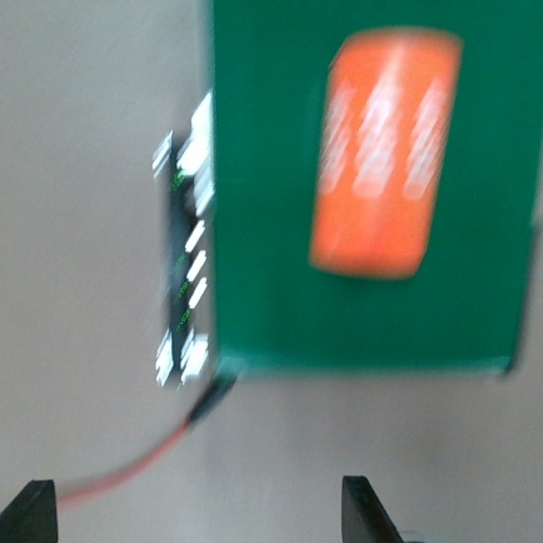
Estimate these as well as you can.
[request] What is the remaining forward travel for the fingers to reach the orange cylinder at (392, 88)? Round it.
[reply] 4 centimeters
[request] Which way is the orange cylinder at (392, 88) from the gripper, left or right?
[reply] Right
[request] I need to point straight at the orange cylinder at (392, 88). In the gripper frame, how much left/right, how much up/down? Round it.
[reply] Right: 7 centimeters / up: 14 centimeters
